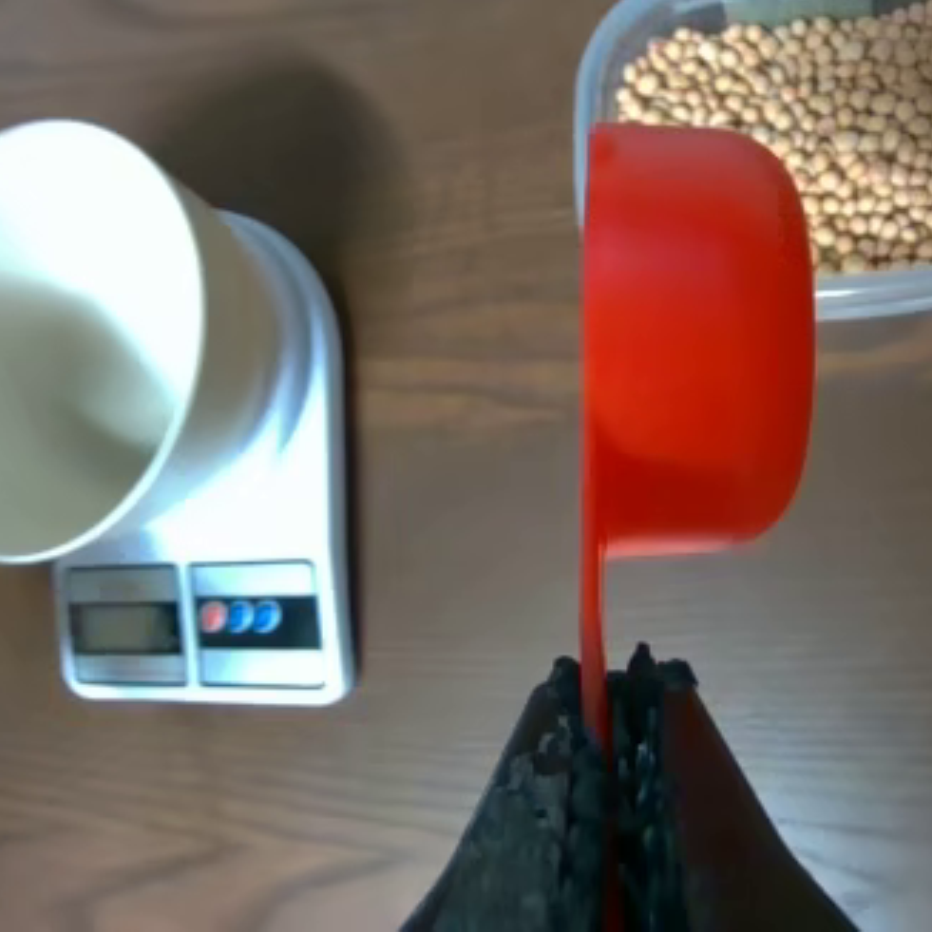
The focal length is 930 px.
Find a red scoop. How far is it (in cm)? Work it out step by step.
Position in the image: (699, 332)
Endpoints: (586, 432), (808, 435)
Span in the image = sqrt((808 - 586)^2 + (435 - 432)^2) = 222 px
Actual span ≈ 2.4 cm
Distance = focal length * actual span / span in the image = 930 * 2.4 / 222 = 10.1 cm
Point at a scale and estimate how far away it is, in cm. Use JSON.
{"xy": [200, 599], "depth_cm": 40.6}
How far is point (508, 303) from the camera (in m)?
0.393
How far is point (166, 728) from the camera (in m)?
0.429
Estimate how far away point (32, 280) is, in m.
0.406
